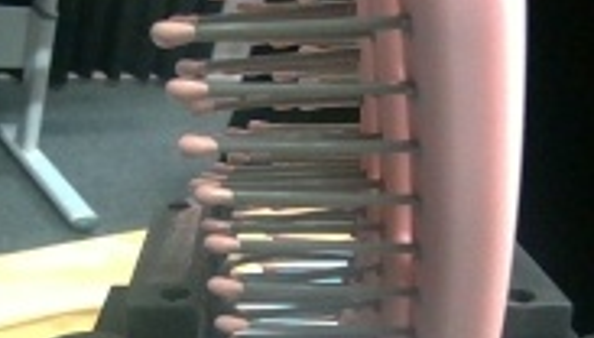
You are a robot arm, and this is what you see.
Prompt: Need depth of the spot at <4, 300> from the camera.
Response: 43.0cm

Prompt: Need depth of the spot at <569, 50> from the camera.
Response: 118.6cm

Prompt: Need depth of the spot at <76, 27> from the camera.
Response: 217.1cm

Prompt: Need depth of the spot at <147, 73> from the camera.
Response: 242.7cm

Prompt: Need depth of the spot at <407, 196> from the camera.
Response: 6.8cm

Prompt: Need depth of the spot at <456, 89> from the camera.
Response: 6.2cm

